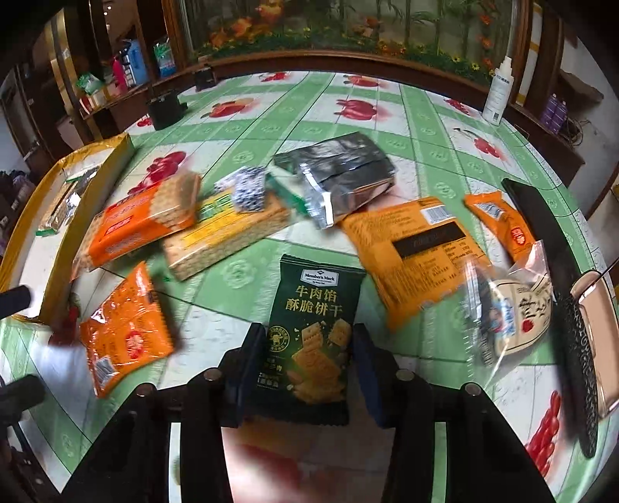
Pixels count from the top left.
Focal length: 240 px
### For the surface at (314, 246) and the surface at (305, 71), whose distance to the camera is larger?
That's the surface at (305, 71).

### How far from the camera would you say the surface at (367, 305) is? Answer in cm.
Roughly 13.5 cm from the viewpoint.

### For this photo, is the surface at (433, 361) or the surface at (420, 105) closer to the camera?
The surface at (433, 361) sits closer.

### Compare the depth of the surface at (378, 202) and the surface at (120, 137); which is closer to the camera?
the surface at (378, 202)

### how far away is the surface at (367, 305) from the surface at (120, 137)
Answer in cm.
It's about 40.5 cm.

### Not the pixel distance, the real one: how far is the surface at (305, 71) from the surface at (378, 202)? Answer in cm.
Roughly 48.9 cm.

